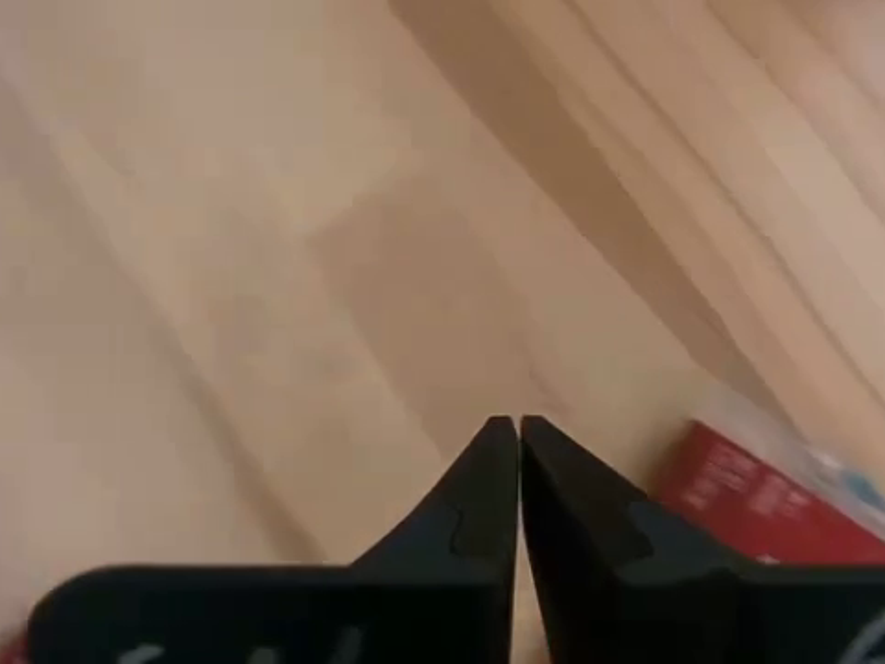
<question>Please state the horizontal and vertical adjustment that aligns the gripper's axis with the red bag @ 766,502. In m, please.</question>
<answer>right 0.071, then down 0.044</answer>
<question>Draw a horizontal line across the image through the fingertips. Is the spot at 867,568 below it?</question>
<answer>yes</answer>
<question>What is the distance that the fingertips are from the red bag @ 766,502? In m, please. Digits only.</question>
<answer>0.092</answer>
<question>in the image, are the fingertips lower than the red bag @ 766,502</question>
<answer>no</answer>
